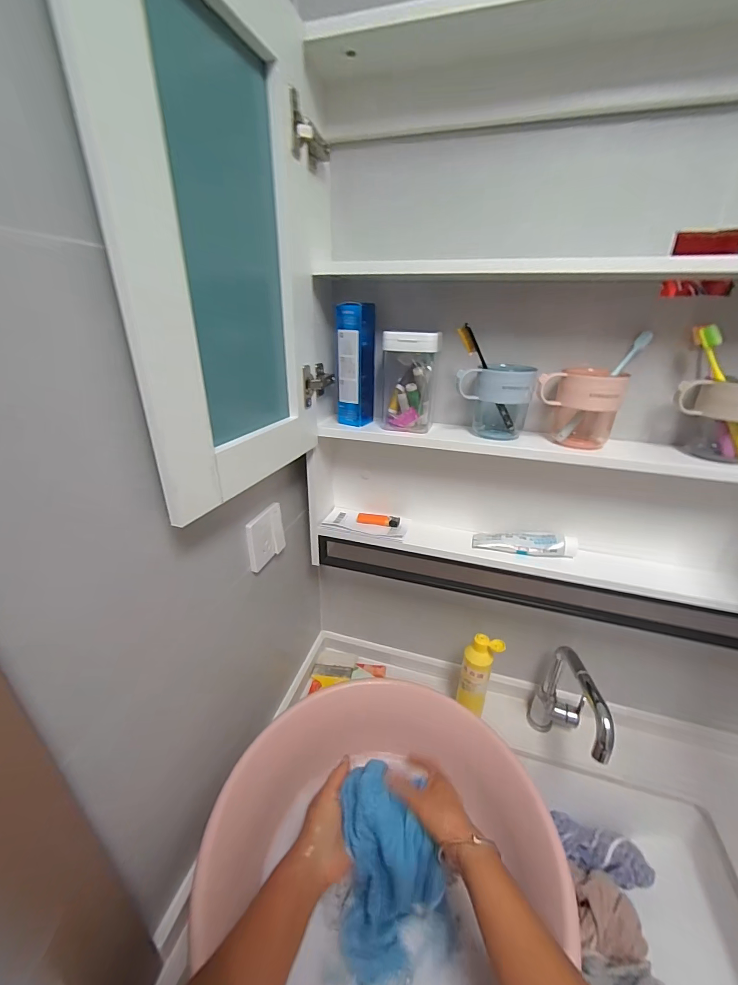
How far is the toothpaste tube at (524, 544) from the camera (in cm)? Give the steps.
Edge pixels: (471, 542), (576, 547)
Actual span across the line of sight ≈ 18.1 cm
Span in the image = √((576 − 471)² + (547 − 542)²) = 105 px
Focal length ≈ 370 px
Distance from the camera = focal length × actual span / span in the image = 370 × 18.1 / 105 = 63.8 cm
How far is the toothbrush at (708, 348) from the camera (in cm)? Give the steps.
Edge pixels: (695, 331), (737, 456)
Actual span across the line of sight ≈ 17.2 cm
Span in the image = √((737 − 695)² + (456 − 331)²) = 132 px
Distance from the camera = focal length × actual span / span in the image = 370 × 17.2 / 132 = 48.2 cm
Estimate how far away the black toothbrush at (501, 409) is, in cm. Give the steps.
Edge pixels: (462, 326), (509, 432)
Actual span across the line of sight ≈ 17.4 cm
Span in the image = √((509 − 462)² + (432 − 326)²) = 116 px
Distance from the camera = focal length × actual span / span in the image = 370 × 17.4 / 116 = 55.5 cm
